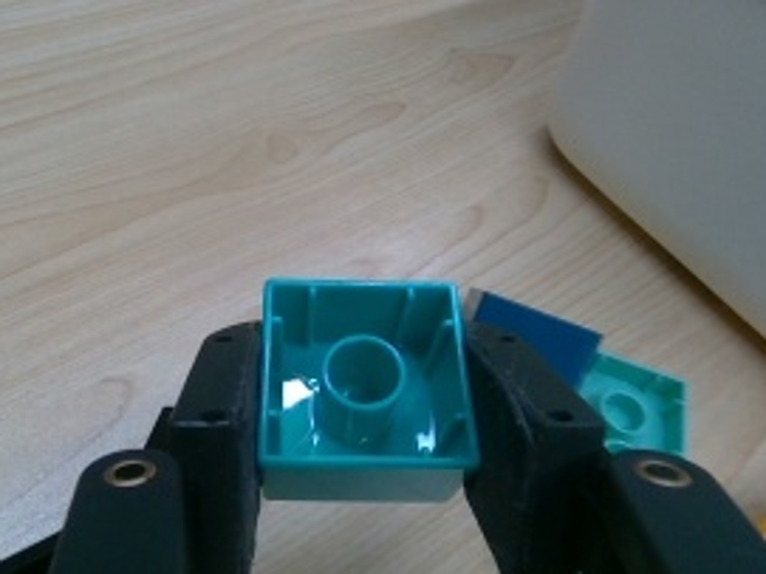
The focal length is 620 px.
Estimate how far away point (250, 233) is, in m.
0.199
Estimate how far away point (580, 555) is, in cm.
7.5
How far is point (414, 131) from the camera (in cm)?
23.6
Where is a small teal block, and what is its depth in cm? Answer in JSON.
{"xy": [366, 408], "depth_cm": 8.9}
